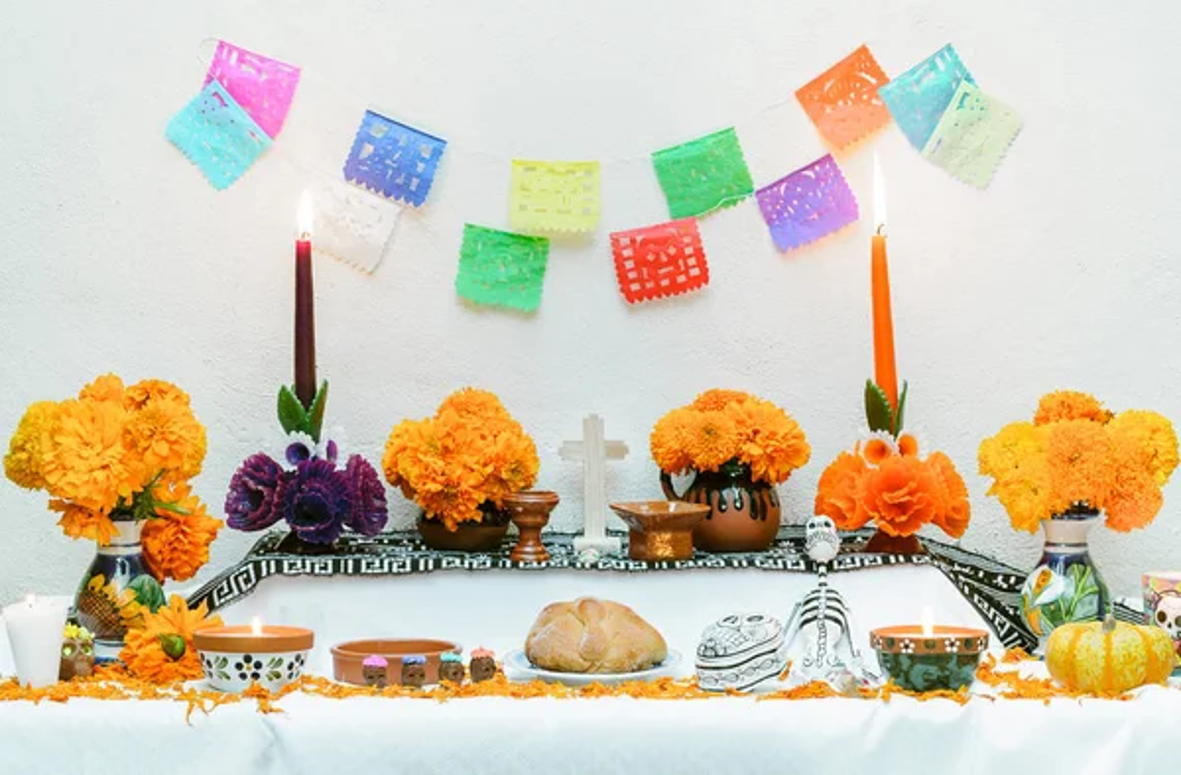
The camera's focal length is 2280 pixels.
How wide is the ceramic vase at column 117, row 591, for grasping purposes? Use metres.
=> 0.09 m
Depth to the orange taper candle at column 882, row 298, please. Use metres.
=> 2.60 m
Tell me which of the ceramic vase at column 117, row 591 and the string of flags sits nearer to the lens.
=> the ceramic vase
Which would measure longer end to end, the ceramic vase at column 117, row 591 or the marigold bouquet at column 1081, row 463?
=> the marigold bouquet
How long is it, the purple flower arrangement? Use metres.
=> 0.17 m
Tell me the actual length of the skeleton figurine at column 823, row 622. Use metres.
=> 0.16 m
